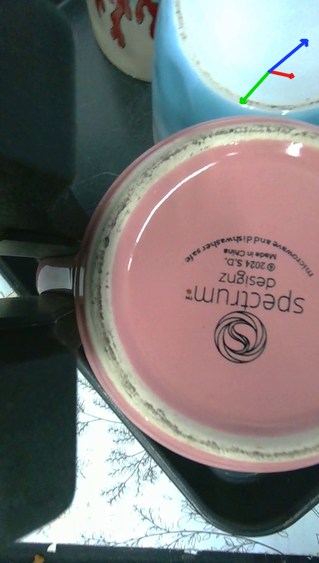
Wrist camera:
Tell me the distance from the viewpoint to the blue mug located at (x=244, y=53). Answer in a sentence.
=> The camera is 91 mm from the blue mug located at (x=244, y=53).
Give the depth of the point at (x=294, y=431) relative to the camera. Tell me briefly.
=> Maybe 68 mm.
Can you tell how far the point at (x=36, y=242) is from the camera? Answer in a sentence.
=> The depth is 61 mm.
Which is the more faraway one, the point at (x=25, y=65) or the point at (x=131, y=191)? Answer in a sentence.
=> The point at (x=131, y=191) sits farther back.
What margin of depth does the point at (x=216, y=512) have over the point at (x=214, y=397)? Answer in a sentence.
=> It's 90 mm deeper.
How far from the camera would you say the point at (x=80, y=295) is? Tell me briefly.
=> Roughly 75 mm.
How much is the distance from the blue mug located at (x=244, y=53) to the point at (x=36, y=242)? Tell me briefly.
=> Around 90 mm.
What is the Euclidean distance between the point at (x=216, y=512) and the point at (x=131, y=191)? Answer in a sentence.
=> My estimate is 181 mm.
